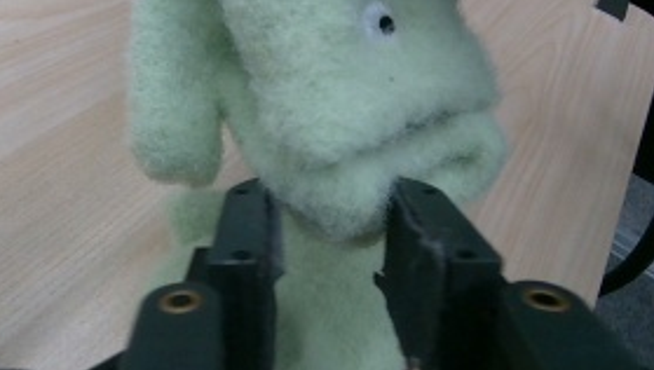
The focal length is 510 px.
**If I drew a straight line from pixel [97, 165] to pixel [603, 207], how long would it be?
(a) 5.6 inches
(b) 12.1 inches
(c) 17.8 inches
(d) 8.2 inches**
d

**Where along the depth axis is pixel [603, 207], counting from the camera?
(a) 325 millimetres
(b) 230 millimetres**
b

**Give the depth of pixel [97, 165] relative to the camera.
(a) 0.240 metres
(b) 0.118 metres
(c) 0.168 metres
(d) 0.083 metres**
c

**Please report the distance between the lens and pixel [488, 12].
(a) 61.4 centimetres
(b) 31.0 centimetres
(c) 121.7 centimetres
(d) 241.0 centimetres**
b

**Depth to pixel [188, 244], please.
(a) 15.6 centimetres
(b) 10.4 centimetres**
a

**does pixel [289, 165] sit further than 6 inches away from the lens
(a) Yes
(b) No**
b

